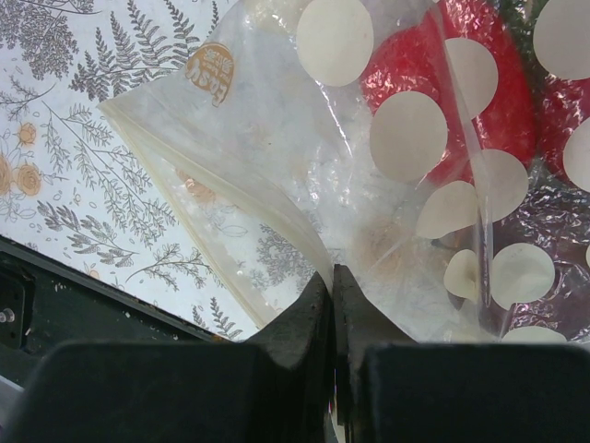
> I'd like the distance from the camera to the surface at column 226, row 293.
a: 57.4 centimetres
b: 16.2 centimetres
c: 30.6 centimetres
c: 30.6 centimetres
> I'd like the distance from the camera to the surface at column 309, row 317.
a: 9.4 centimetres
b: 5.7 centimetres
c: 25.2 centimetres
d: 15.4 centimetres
a: 9.4 centimetres
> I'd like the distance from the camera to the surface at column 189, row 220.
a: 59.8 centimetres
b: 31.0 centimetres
b: 31.0 centimetres
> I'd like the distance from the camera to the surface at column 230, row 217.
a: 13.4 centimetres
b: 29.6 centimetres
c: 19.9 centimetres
b: 29.6 centimetres
